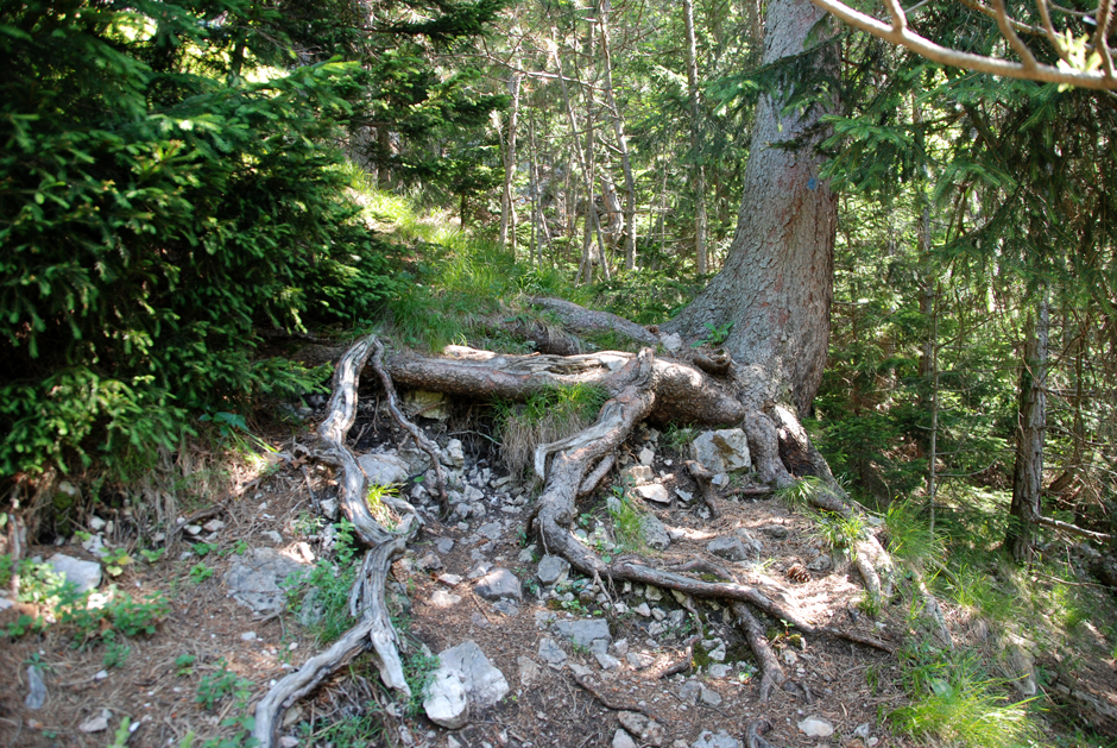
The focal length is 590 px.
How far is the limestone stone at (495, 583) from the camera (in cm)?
399.4
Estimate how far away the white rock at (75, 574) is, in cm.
299.0
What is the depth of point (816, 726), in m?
3.277
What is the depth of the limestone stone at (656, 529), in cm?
459.8
